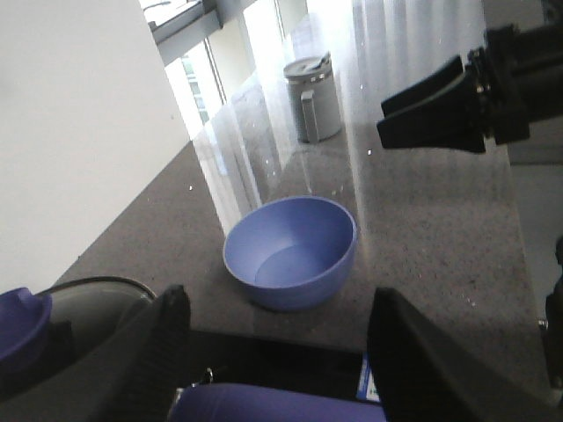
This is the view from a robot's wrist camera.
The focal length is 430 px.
Query: how much do we shift the wrist sideways to center the fingers on the light blue bowl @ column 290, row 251
Result: 1.6 cm to the right.
Query: How far into the scene is the light blue bowl, counting from the camera?
Result: 52.8 cm.
